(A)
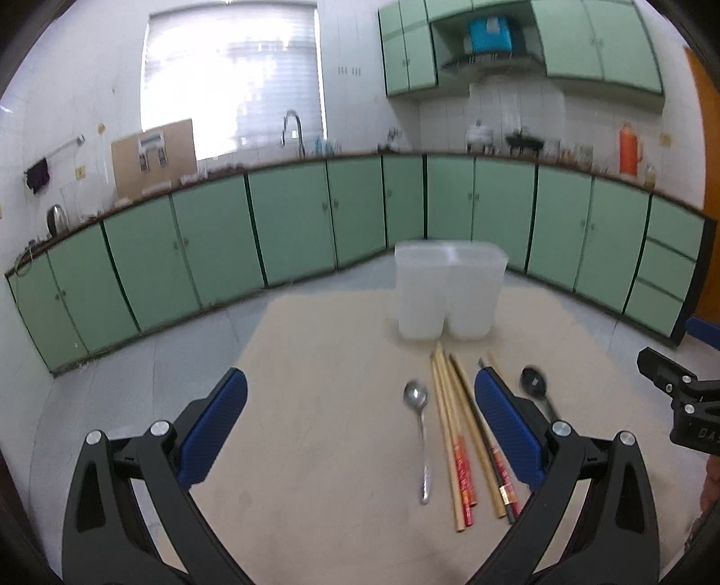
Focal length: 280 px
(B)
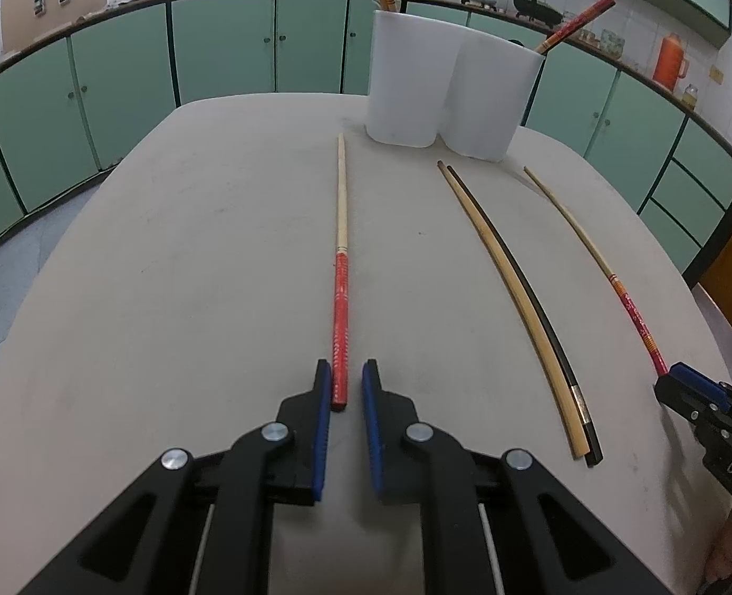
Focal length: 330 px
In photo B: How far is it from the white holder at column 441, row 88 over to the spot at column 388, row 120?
I get 0.2 ft.
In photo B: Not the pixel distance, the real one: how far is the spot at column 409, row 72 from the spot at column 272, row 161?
approx 0.4 ft
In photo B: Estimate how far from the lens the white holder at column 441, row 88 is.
That's 0.7 ft.
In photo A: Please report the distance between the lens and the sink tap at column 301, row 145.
It's roughly 6.0 ft from the lens.
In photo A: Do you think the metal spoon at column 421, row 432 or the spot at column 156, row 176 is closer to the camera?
The metal spoon at column 421, row 432, it seems.
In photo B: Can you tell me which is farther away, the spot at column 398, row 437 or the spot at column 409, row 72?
The spot at column 409, row 72 is further away.
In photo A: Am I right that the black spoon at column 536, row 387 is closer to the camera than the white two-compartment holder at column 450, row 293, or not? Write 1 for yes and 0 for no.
1
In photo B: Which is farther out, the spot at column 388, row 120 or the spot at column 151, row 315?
It's the spot at column 388, row 120.
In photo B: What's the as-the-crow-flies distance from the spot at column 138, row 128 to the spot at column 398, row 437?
I'd say 5.2 ft.
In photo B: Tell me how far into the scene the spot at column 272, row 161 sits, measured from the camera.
I'd say 0.8 ft.
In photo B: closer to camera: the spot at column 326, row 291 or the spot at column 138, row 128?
Looks like the spot at column 326, row 291.
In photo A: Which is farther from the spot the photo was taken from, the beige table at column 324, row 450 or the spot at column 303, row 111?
The spot at column 303, row 111, by depth.
